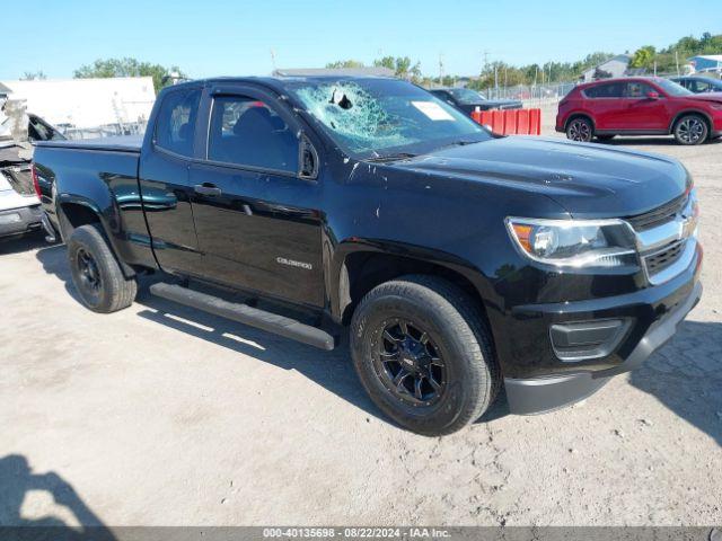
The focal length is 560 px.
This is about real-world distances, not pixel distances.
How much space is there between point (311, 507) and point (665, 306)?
1814 millimetres

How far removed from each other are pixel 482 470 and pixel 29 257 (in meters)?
6.76

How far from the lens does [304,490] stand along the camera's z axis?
2.64 meters

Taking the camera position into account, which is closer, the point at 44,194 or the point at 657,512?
the point at 657,512

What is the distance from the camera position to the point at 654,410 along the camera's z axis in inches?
118

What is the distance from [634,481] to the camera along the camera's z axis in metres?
2.52

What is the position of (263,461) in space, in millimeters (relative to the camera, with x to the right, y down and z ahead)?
(-499, 978, 2877)

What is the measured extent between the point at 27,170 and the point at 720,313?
7814 mm

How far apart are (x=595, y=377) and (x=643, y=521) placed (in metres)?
0.60

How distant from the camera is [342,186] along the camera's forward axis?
115 inches

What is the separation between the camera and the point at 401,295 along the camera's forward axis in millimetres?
2748

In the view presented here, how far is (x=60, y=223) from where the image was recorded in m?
5.12

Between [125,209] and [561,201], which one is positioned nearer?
[561,201]

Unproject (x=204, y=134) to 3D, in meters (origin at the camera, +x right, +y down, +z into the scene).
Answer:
(-1.04, -0.91, 3.75)

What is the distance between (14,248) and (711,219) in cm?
890

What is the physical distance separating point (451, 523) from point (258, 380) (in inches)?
66.8

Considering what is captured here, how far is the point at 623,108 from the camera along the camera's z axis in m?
13.0

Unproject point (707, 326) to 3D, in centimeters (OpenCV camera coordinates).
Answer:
(235, 38, 381)

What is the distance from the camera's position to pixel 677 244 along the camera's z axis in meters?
2.70

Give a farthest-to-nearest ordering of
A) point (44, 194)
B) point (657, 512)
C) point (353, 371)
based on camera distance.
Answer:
point (44, 194), point (353, 371), point (657, 512)

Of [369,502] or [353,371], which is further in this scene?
[353,371]

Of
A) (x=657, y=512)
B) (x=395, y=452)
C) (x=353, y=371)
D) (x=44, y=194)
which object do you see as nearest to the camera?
(x=657, y=512)

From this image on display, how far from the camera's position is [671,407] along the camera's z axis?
301 cm
